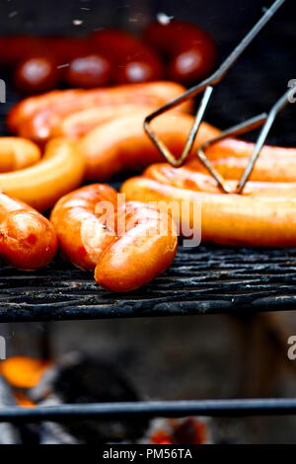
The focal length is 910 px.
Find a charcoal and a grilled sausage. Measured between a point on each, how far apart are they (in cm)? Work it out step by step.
Charcoal: pixel (82, 391), depth ≈ 63.9 cm
Grilled sausage: pixel (74, 102), depth ≈ 66.5 cm
Offset across the image ≈ 20.7 cm
Depth offset = 66.5 - 63.9 = 2.6 cm
Total distance = √(offset across the image² + depth offset²) = √(20.7² + 2.6²) = 20.9 cm
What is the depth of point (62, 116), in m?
0.65
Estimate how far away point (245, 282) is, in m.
0.48
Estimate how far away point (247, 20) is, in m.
0.75
